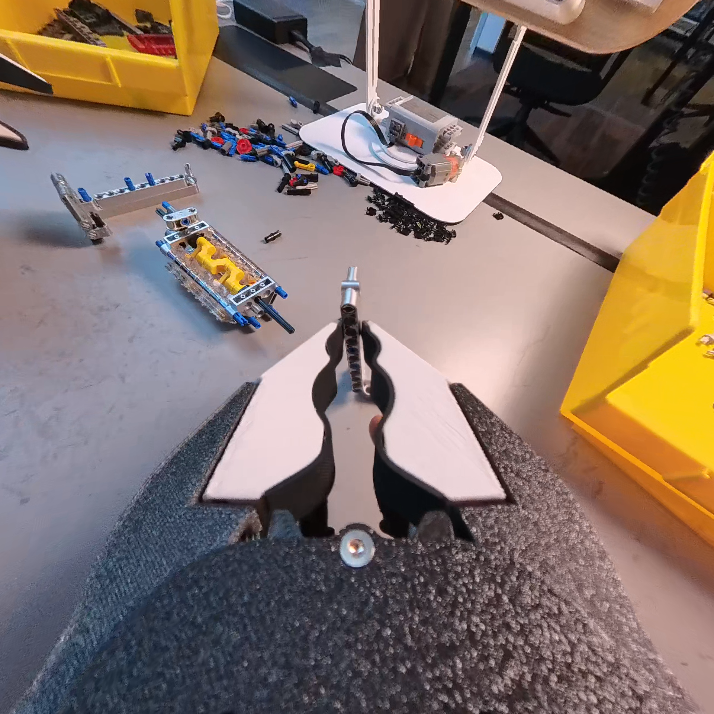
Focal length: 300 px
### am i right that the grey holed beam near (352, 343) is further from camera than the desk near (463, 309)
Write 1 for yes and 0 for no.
0

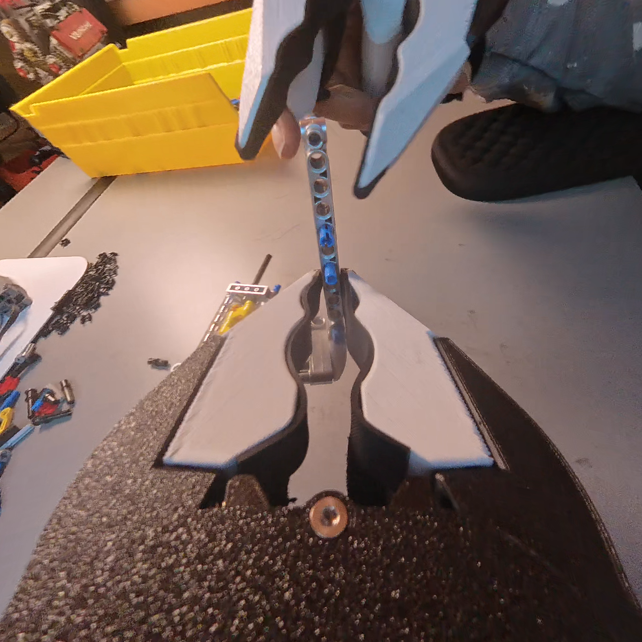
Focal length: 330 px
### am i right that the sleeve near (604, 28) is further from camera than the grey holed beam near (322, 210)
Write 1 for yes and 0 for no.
1

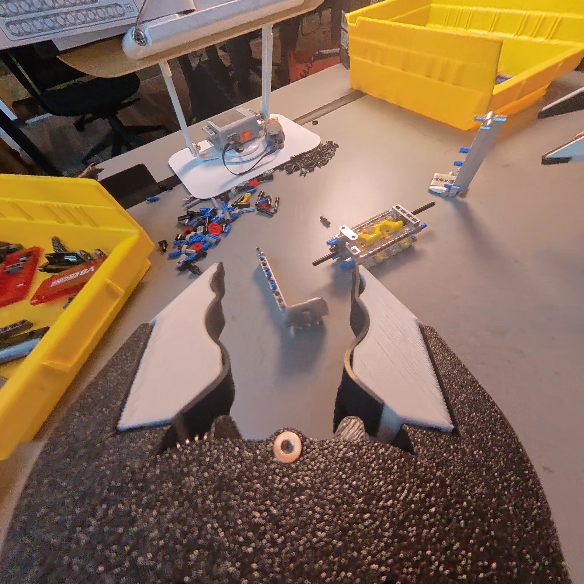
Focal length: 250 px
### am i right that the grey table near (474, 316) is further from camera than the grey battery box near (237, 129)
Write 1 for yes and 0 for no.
0

